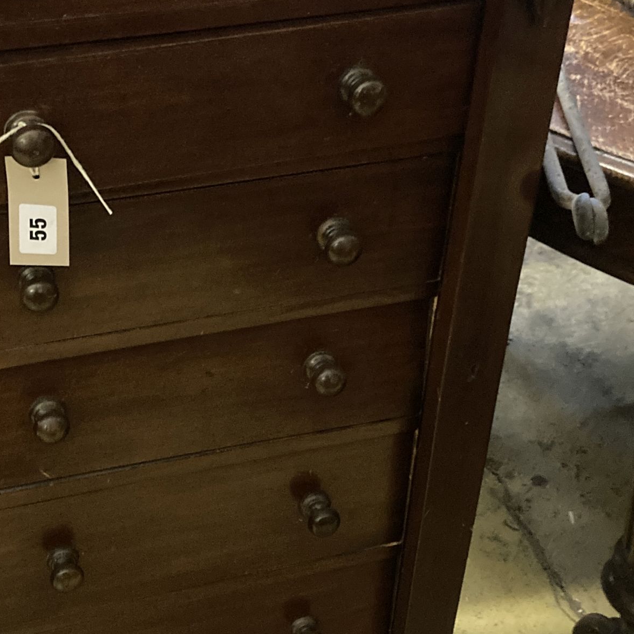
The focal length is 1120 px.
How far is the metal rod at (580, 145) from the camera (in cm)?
98.4
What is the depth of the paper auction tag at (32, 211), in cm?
75.2
